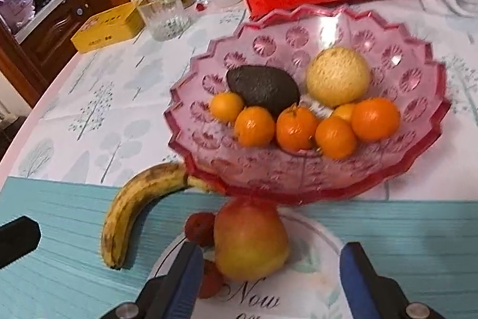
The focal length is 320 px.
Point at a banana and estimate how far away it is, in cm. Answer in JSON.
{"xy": [158, 181], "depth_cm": 31.3}
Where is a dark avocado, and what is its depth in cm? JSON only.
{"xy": [271, 89], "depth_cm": 31.5}
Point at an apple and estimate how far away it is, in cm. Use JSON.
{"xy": [250, 235], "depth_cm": 22.3}
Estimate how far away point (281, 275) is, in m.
0.258
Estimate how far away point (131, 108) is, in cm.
44.1
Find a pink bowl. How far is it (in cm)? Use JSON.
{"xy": [285, 40], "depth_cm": 37.9}
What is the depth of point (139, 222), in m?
0.320
